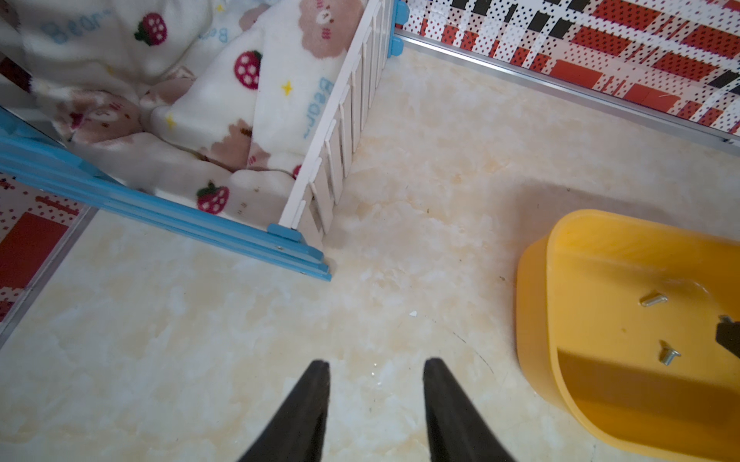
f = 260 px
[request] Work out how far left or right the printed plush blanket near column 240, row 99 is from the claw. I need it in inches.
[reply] 4.7in to the left
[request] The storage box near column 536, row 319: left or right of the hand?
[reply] right
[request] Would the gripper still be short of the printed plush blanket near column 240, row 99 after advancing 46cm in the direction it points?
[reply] no
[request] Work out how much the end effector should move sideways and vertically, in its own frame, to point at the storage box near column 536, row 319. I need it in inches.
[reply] 5.1in to the right, then 2.7in down
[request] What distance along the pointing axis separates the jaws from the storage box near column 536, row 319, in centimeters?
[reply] 9.2cm
